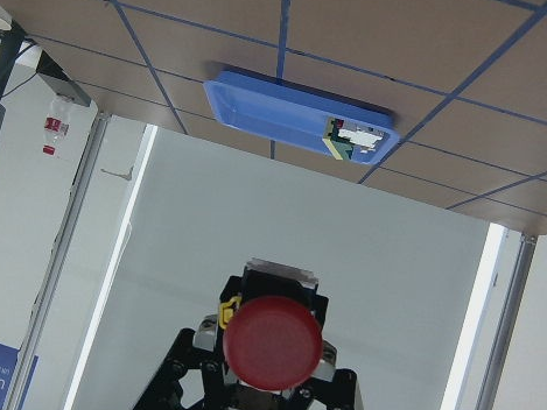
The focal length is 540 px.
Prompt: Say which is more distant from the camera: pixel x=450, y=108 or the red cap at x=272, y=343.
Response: Pixel x=450, y=108 sits farther back.

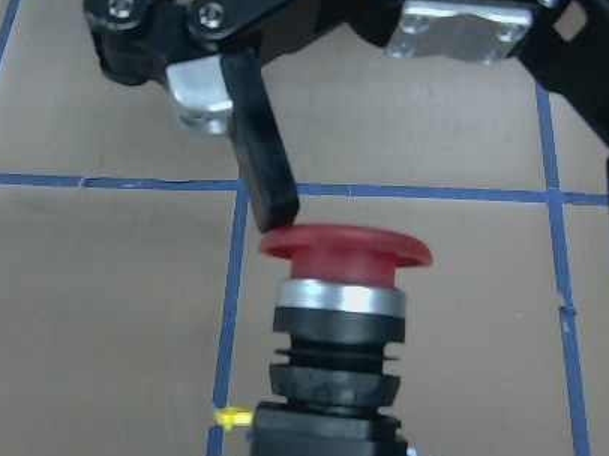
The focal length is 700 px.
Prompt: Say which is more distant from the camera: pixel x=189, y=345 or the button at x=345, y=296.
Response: Pixel x=189, y=345 sits farther back.

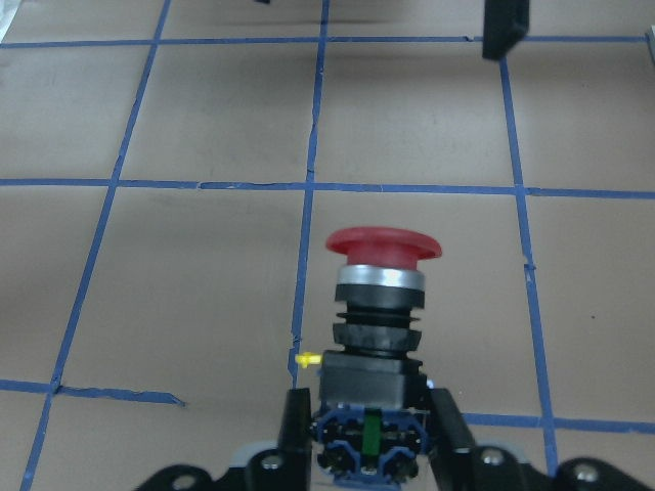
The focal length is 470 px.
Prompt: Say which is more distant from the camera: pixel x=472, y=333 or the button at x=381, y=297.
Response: Pixel x=472, y=333 sits farther back.

